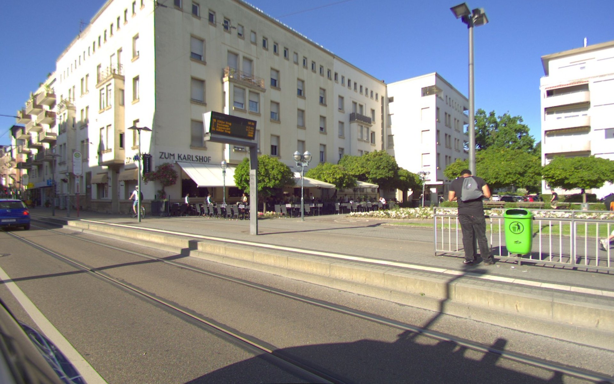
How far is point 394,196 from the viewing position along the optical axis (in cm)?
4920

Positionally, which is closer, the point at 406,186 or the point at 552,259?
the point at 552,259

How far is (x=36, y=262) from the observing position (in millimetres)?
7505

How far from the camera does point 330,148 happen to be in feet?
128

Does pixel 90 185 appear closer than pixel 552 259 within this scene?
No

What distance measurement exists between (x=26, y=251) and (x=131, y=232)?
2733 mm

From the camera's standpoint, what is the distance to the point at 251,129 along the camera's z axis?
9815 mm

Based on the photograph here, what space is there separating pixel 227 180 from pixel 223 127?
52.9 ft

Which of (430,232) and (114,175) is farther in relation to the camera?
(114,175)

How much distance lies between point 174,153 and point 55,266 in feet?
58.8

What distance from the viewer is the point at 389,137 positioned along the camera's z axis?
5012 centimetres

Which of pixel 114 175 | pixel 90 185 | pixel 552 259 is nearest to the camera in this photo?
pixel 552 259

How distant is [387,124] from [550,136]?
2074 centimetres

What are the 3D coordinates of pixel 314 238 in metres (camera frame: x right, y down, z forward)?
(0.36, 1.37, 9.49)

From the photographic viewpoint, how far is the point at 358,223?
1630cm

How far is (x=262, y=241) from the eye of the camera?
27.9 feet

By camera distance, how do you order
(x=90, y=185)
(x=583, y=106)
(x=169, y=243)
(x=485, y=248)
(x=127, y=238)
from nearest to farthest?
(x=485, y=248) → (x=169, y=243) → (x=127, y=238) → (x=90, y=185) → (x=583, y=106)

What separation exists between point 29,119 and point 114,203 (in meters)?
45.3

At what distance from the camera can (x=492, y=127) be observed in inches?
2730

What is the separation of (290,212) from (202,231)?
33.6 ft

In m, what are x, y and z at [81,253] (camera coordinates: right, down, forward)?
(-5.98, 1.64, 8.64)

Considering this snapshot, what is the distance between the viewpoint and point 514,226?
5.19 metres

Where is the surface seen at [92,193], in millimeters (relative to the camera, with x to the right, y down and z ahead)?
(-20824, 232, 31652)
